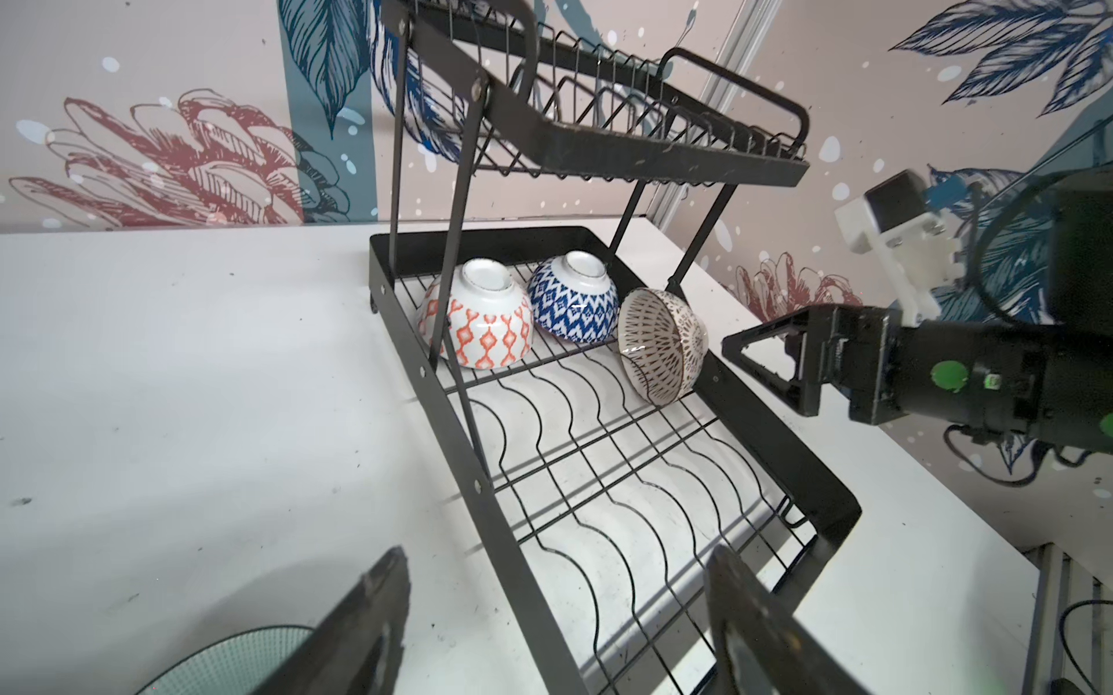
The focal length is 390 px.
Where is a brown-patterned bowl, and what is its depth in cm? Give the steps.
Location: (659, 343)
Edge pixels: (639, 394), (676, 296)
Apparent span = sqrt((676 - 639)^2 + (394 - 296)^2) = 105 px
Actual span ≈ 10.8 cm
Depth = focal length * actual span / apparent span = 390 * 10.8 / 105 = 40.1 cm
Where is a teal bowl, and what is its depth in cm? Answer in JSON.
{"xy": [235, 662], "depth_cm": 16.5}
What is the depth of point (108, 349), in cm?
29.0
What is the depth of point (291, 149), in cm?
44.2
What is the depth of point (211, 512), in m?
0.24
